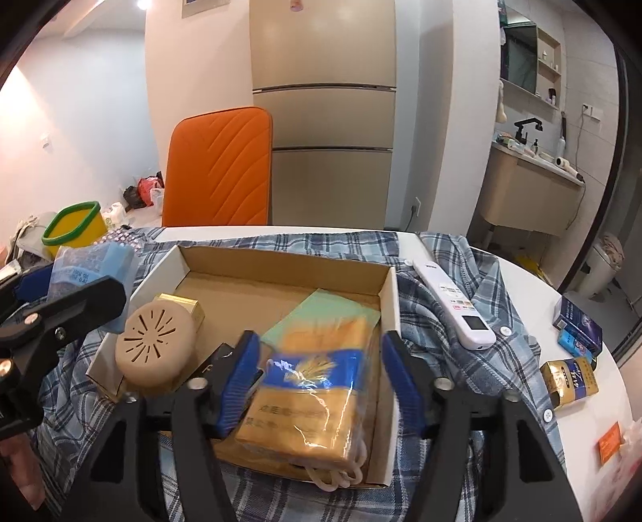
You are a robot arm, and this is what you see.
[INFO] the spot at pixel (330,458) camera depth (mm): 81
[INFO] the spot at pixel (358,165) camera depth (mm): 888
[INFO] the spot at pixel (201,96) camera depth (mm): 1081
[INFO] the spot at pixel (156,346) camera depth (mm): 155
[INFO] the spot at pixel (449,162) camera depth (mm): 896
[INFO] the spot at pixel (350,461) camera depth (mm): 84
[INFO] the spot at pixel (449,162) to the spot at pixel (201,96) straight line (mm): 1418
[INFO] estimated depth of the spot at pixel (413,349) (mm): 203
